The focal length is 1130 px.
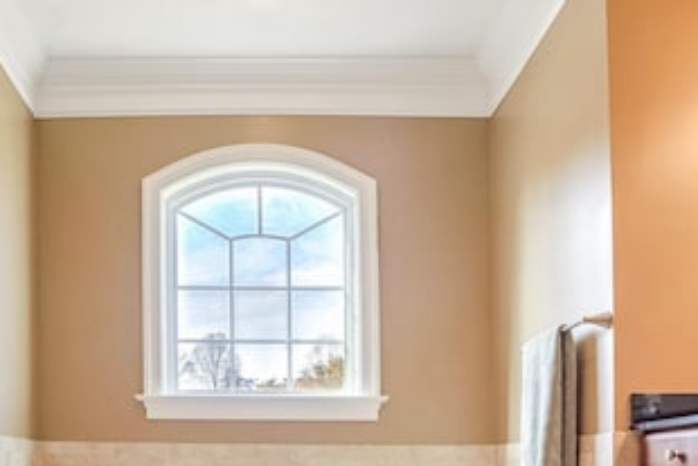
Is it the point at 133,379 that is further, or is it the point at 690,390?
the point at 133,379

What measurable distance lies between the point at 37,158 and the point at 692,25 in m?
2.64

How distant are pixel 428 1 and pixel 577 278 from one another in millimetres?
1248

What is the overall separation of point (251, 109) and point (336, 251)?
2.32 feet

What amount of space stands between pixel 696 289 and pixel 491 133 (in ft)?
5.69

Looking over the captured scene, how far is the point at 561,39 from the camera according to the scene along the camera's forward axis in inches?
149

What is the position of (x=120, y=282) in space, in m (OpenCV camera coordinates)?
(-0.96, 0.21, 4.67)

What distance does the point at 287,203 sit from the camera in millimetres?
4887

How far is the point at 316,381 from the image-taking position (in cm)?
475

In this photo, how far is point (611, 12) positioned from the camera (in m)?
3.34

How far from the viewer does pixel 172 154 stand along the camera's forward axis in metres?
4.74

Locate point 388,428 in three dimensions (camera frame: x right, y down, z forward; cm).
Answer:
(16, 81, 464)

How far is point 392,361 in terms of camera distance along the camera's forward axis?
15.4 ft

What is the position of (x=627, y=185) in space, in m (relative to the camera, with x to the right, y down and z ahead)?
(0.77, -0.13, 3.24)

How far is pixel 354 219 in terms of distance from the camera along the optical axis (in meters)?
4.84

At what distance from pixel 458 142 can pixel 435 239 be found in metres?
0.42

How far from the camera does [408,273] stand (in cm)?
477

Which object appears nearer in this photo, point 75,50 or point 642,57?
point 642,57

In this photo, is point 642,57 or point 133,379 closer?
point 642,57

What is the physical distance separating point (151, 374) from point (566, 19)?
2.14m

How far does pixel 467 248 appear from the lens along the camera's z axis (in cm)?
480
